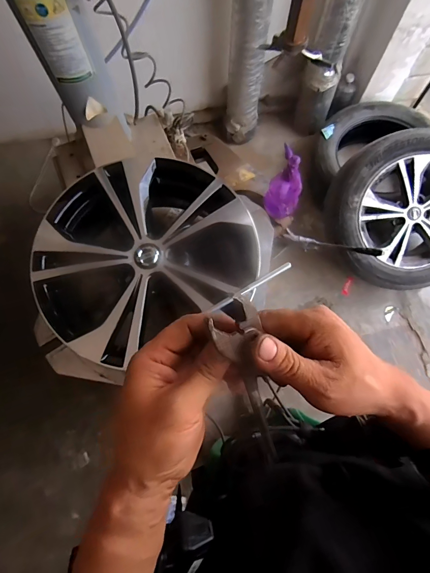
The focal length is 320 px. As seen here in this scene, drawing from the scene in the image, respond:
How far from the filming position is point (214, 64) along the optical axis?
144.8 centimetres

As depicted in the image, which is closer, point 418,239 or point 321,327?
point 321,327

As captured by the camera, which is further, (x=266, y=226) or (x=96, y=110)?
(x=96, y=110)

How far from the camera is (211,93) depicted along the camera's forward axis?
1.591 metres

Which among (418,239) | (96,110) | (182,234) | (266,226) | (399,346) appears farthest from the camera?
(399,346)

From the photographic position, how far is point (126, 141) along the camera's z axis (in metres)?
1.052

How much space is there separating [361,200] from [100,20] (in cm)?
102.1

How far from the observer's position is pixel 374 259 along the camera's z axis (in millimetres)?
1264

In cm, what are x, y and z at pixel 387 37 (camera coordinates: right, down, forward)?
(70.2, -101.4, 129.7)

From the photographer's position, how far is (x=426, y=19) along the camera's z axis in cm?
124.5

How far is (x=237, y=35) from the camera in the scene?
1.228m

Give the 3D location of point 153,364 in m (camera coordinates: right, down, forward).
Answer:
(-0.045, 0.057, 0.233)

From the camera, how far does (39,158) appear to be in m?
1.568

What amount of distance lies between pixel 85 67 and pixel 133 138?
0.927 ft

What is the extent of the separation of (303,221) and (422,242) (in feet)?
1.718

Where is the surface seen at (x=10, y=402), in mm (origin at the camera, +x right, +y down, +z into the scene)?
(-854, 485, 1331)

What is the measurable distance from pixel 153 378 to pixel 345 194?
122.3cm

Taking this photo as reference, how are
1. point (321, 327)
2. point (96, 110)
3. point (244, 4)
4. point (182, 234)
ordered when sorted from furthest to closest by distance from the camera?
point (244, 4) → point (96, 110) → point (182, 234) → point (321, 327)

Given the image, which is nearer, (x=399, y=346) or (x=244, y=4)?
(x=244, y=4)

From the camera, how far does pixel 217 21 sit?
1.272 metres

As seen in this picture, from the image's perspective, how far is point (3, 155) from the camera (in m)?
1.475

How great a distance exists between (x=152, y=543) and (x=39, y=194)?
67.00 inches

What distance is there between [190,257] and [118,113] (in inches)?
22.10
